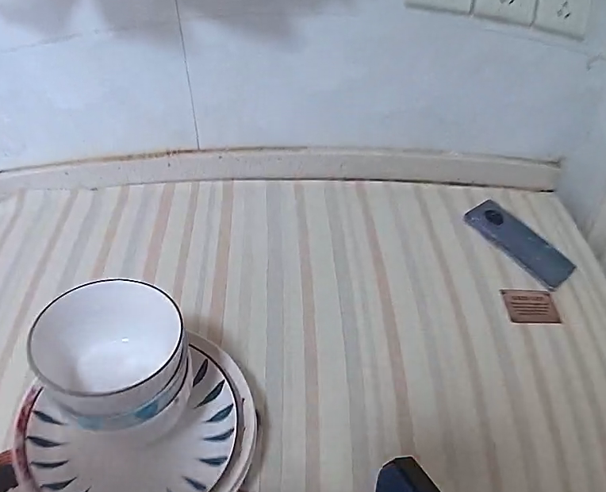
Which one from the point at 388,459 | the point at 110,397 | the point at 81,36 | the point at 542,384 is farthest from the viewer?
the point at 81,36

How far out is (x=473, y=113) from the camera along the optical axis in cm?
63.6

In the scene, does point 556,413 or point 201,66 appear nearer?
point 556,413

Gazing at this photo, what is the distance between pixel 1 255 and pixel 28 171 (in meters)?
0.146

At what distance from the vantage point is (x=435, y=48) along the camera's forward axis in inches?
22.42

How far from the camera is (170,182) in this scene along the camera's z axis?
26.17 inches

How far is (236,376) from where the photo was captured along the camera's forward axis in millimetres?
400

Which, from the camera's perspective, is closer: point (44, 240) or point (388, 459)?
point (388, 459)

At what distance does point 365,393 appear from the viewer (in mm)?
439

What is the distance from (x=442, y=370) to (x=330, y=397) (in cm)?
11.9

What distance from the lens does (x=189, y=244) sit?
57.4cm

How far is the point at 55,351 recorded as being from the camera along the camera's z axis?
0.320m

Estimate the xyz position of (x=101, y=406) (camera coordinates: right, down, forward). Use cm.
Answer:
(-12.8, 10.3, 28.3)

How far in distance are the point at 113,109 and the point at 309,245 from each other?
0.308 m

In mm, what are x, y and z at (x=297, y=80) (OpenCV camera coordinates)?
(2, -207, 594)

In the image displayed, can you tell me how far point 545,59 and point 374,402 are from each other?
501 millimetres

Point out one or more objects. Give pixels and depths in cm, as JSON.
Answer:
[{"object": "small brown card", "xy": [529, 306], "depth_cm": 53.3}, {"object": "blue phone", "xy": [519, 244], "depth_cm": 60.0}, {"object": "striped counter", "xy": [378, 354], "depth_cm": 47.3}]

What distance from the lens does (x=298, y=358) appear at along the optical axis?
1.524 ft
